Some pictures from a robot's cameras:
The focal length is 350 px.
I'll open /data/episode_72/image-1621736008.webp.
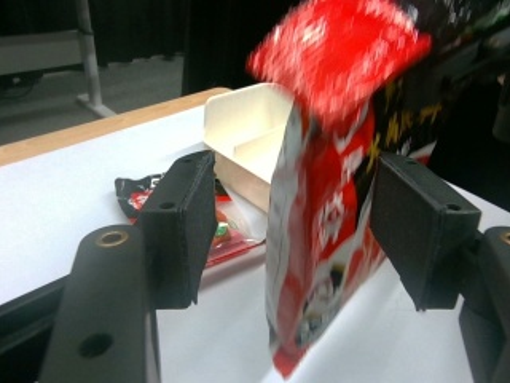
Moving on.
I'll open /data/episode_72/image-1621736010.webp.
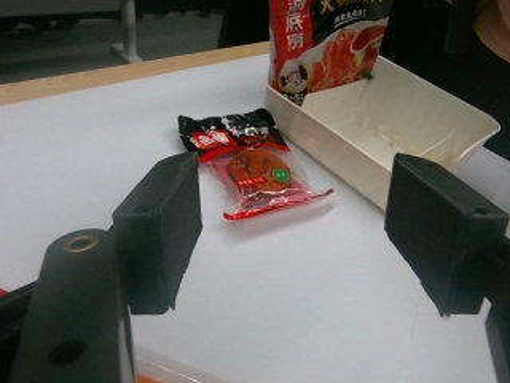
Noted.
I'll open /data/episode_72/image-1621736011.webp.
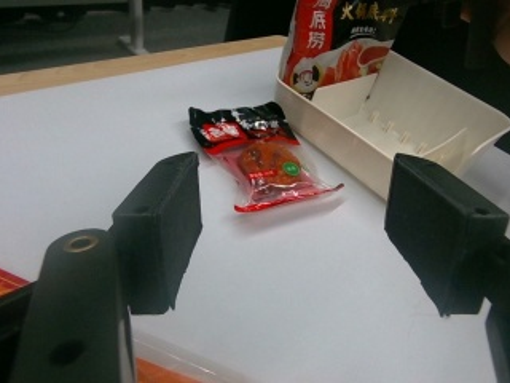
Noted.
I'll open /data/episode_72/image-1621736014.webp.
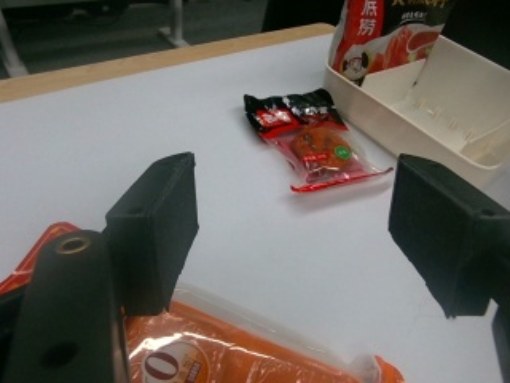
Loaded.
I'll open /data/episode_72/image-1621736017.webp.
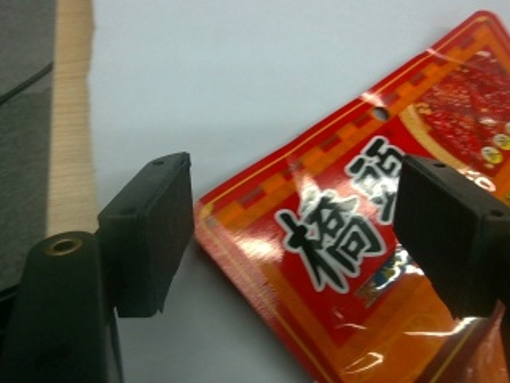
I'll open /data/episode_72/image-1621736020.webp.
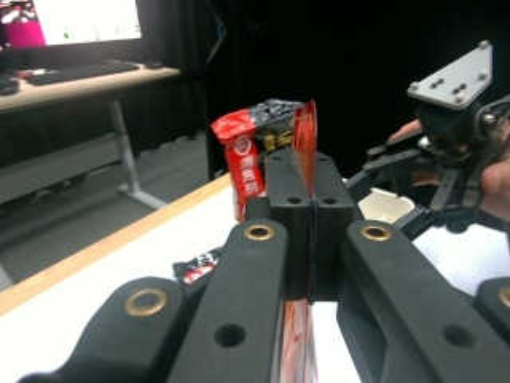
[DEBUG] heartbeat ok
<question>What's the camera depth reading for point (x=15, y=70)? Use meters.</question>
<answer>1.607 meters.</answer>
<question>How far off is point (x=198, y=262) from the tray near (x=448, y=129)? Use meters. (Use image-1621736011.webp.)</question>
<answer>0.329 meters.</answer>
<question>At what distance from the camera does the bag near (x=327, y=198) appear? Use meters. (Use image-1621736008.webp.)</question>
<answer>0.157 meters.</answer>
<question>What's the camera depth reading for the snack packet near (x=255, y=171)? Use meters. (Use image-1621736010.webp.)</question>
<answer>0.329 meters.</answer>
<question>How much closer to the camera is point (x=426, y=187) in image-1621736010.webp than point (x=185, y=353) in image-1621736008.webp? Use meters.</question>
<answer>0.179 meters.</answer>
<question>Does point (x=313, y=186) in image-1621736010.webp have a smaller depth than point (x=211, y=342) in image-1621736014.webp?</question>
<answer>Nope.</answer>
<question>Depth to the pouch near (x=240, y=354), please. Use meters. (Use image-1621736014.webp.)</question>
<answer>0.204 meters.</answer>
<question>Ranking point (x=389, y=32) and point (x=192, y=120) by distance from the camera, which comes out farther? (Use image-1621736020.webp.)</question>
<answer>Point (x=192, y=120).</answer>
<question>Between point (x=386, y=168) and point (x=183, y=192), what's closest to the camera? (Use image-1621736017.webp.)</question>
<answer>Point (x=183, y=192).</answer>
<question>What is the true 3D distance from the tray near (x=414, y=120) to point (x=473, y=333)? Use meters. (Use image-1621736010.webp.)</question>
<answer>0.251 meters.</answer>
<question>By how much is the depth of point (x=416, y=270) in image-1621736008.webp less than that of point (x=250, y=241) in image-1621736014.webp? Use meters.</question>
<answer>0.200 meters.</answer>
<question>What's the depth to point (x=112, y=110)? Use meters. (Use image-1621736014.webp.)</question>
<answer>0.369 meters.</answer>
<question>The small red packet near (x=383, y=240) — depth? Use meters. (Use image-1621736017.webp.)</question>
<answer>0.118 meters.</answer>
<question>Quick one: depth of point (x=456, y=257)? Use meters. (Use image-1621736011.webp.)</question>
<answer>0.075 meters.</answer>
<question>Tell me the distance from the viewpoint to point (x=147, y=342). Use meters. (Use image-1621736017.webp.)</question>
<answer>0.101 meters.</answer>
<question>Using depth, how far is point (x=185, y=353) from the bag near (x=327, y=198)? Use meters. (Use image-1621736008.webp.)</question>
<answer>0.182 meters.</answer>
